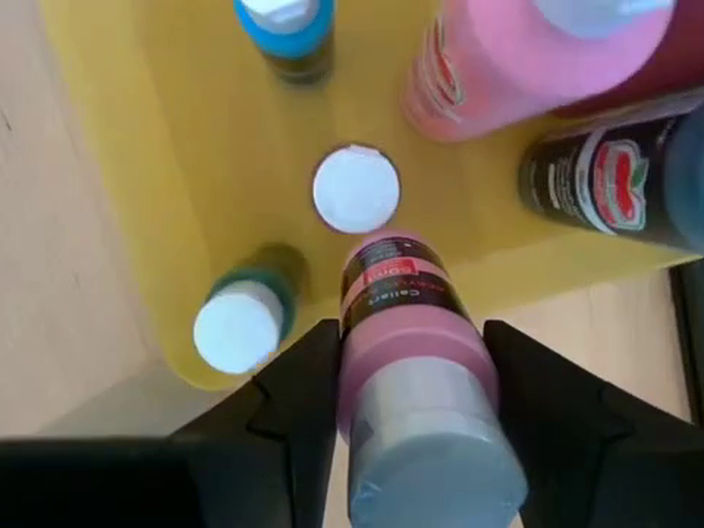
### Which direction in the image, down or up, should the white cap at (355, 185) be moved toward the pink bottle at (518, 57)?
Up

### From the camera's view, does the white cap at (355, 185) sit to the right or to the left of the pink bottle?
Left

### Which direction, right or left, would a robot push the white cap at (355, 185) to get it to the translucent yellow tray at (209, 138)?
Left

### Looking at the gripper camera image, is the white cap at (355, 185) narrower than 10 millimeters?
Nope

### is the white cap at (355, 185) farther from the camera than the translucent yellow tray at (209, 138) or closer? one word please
Closer

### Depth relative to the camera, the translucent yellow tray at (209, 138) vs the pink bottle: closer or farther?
Farther

